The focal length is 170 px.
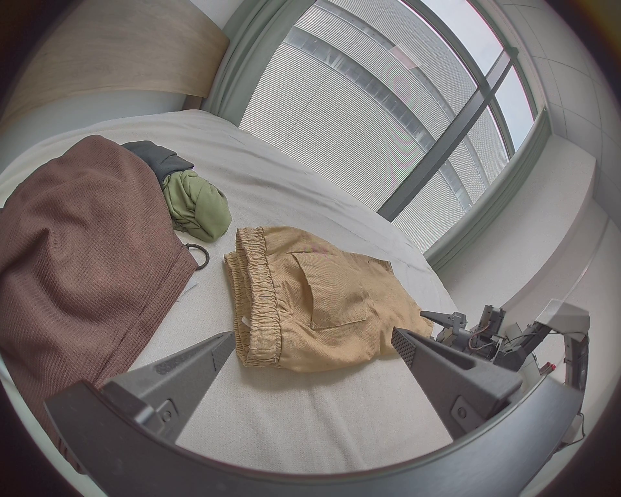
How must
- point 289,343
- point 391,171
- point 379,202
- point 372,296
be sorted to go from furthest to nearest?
point 379,202 > point 391,171 > point 372,296 > point 289,343

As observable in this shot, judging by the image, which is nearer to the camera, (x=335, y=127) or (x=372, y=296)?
(x=372, y=296)

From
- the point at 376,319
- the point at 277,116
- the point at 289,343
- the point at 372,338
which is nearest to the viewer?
the point at 289,343

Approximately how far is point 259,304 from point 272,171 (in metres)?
0.511

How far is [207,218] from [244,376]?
199mm

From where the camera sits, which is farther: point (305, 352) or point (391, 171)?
point (391, 171)

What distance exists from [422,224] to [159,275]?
72.23 inches

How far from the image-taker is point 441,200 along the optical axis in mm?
1295

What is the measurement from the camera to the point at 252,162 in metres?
0.504

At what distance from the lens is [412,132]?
1.022 metres

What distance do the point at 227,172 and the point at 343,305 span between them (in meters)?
0.388

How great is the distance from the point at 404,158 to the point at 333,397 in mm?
1540

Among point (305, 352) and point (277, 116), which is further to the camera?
point (277, 116)

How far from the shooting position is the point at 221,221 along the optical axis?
8.85 inches

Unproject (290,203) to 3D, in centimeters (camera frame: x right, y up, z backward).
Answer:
(-5.2, 12.3, -44.1)

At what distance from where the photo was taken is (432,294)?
2.198 ft

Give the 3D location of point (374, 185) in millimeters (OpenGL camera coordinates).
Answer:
(530, 529, -1294)

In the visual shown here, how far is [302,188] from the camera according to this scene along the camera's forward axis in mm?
589

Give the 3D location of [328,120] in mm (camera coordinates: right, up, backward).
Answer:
(119, 863, -954)

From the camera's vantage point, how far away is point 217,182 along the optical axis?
12.44 inches

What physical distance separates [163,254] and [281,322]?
140 mm

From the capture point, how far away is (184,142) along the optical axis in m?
0.343

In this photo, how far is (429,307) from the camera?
0.526 metres
